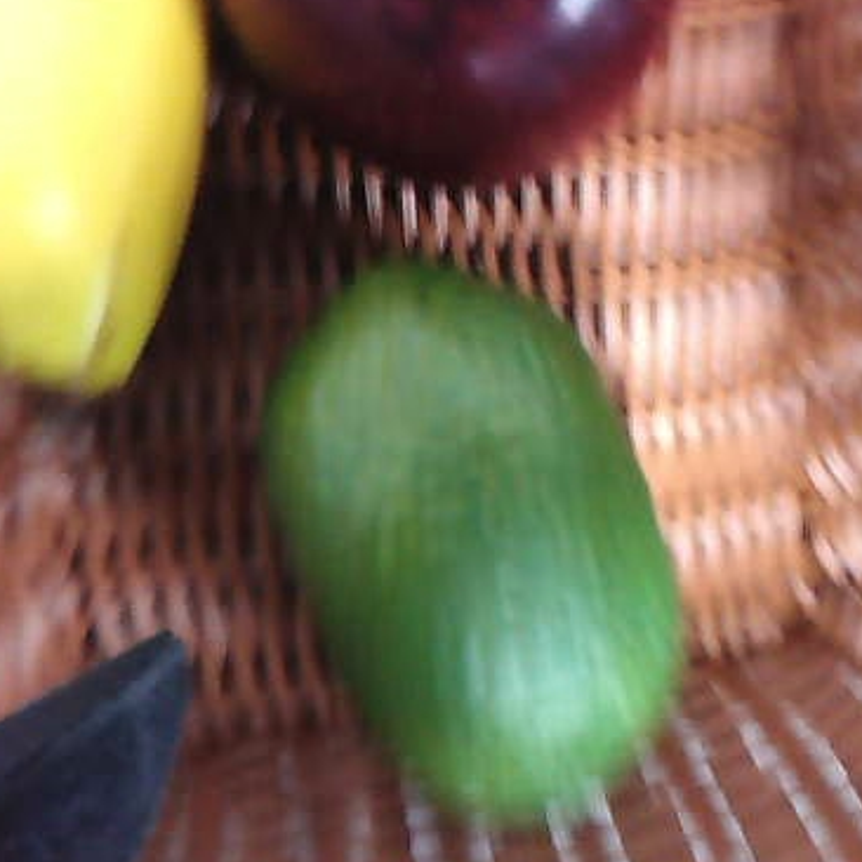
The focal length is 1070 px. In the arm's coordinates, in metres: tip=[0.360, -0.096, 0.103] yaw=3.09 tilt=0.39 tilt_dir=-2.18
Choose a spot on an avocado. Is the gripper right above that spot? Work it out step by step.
Avocado: at (462, 505)
Spot straight below the gripper: (562, 615)
Offset right in the picture ≈ -0.013 m
Offset up in the picture ≈ 0.015 m
Picture right, in the arm's axes = (cos(yaw), sin(yaw)) = (cos(3.09), sin(3.09)) = (-0.999, 0.052)
Picture up, in the arm's axes = (-sin(yaw), cos(yaw)) = (-0.052, -0.999)
Move = offset right · picture right + offset up · picture up = -0.013 · (-0.999, 0.052) + 0.015 · (-0.052, -0.999) = (0.012, -0.016) m
Goal = tip + move = (0.360, -0.096) + (0.012, -0.016) = (0.372, -0.112) m
Distance to move = √(0.012² + (-0.016)²) = 0.02000 m
Lined up (within 0.02 m)? 0.02000 ≥ 0.02, so no
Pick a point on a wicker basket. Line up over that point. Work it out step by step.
Wicker basket: at (860, 257)
Spot straight below the gripper: (562, 615)
Offset right in the picture ≈ 0.059 m
Offset up in the picture ≈ 0.052 m
Picture right, in the arm's axes = (cos(yaw), sin(yaw)) = (cos(3.09), sin(3.09)) = (-0.999, 0.052)
Picture up, in the arm's axes = (-sin(yaw), cos(yaw)) = (-0.052, -0.999)
Move = offset right · picture right + offset up · picture up = 0.059 · (-0.999, 0.052) + 0.052 · (-0.052, -0.999) = (-0.062, -0.049) m
Goal = tip + move = (0.360, -0.096) + (-0.062, -0.049) = (0.298, -0.145) m
Distance to move = √((-0.062)² + (-0.049)²) = 0.079 m
Lined up to begin with (within 0.02 m)? 0.079 ≥ 0.02, so no
